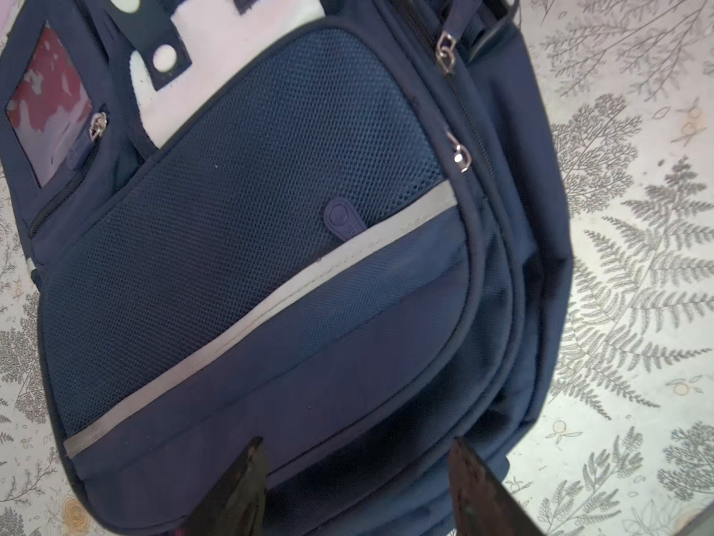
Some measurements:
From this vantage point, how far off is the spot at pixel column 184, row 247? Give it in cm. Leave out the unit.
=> 15.3
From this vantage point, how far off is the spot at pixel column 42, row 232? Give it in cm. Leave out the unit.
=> 21.4
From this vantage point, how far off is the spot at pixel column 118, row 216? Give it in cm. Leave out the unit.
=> 17.0
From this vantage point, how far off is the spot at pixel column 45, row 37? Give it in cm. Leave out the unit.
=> 20.4
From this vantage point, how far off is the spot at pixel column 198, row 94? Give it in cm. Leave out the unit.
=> 15.8
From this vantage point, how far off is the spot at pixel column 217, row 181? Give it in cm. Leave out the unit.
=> 14.5
